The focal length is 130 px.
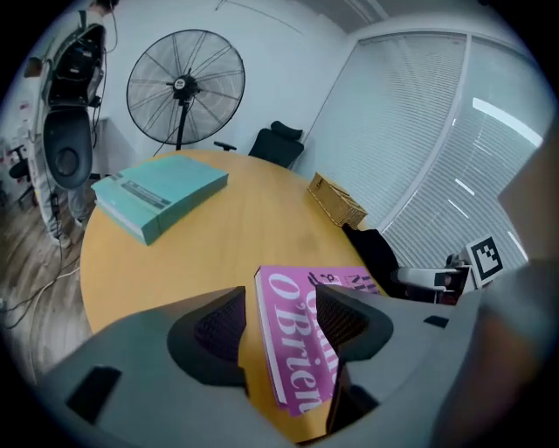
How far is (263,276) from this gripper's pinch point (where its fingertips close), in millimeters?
52

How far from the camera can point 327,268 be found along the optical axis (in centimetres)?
20.4

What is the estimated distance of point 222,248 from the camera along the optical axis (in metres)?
0.184

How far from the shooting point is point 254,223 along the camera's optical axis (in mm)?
260

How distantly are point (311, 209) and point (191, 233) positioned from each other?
37.2cm

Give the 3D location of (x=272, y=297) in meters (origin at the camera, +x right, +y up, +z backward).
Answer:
(-0.009, -0.082, -0.136)

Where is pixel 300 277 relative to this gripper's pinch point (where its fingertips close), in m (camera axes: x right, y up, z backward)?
(0.019, -0.020, -0.060)

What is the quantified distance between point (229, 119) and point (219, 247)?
881mm

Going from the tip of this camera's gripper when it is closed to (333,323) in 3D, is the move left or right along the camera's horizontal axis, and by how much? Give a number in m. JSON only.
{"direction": "right", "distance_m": 0.025}

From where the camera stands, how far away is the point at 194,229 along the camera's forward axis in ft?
0.601

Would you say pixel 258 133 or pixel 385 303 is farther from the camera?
pixel 258 133

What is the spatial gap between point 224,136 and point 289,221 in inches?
52.39

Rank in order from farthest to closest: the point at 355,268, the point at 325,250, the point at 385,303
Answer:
the point at 325,250, the point at 355,268, the point at 385,303

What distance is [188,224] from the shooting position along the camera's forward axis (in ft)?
0.604

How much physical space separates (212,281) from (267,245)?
0.110 meters

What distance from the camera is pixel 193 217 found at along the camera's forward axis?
0.200 metres

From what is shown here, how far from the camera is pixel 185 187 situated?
198mm

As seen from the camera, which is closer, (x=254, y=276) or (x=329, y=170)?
(x=254, y=276)

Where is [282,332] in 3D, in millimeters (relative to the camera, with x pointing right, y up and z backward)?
(1, -108, -109)

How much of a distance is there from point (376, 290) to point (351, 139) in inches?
37.54

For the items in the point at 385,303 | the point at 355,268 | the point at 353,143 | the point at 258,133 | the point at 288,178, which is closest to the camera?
the point at 385,303

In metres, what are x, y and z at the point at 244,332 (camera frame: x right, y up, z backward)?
(-0.038, -0.114, -0.113)

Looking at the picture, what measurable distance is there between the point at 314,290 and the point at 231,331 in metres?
0.122

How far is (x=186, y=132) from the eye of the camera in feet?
2.178

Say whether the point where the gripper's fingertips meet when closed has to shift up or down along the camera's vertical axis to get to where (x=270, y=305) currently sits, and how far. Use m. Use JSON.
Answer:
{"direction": "down", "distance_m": 0.034}

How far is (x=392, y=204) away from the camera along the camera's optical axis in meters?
0.552

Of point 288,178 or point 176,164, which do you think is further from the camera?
point 288,178
